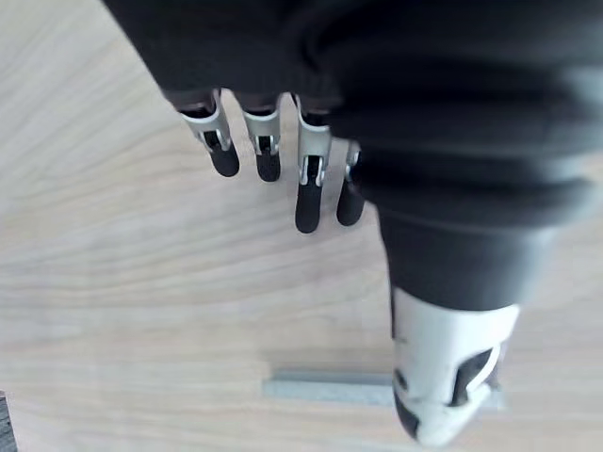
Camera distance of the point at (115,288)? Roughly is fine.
0.31 metres
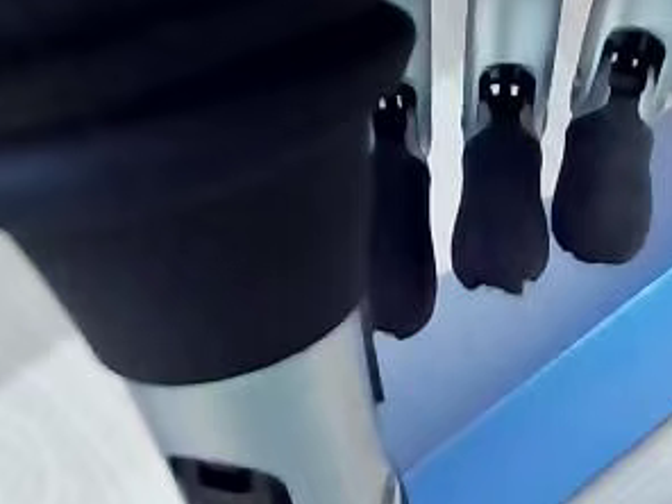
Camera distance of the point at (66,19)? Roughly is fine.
0.05 metres
